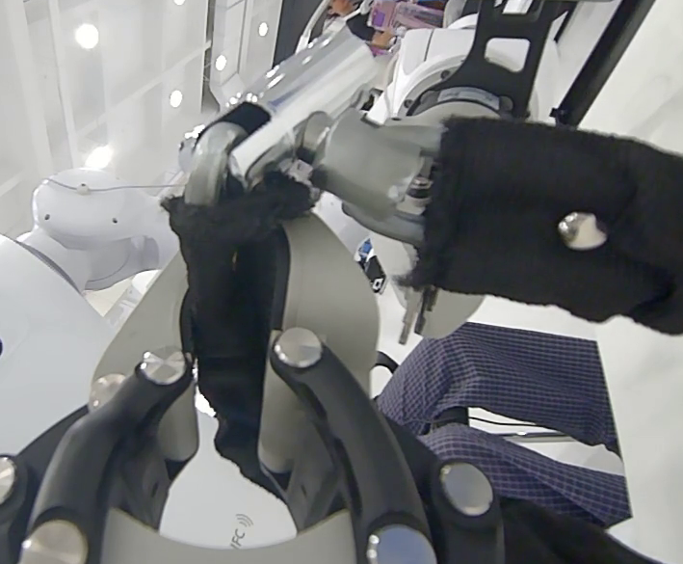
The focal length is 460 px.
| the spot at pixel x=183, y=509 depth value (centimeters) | 32.3 |
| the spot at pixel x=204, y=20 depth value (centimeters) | 600.0 |
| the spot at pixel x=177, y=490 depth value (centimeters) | 32.9 |
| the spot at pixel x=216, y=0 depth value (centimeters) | 610.1 |
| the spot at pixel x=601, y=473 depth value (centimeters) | 89.7 |
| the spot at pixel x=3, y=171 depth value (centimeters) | 377.7 |
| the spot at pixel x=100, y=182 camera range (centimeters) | 48.2 |
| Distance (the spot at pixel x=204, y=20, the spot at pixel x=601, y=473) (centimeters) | 689.2 |
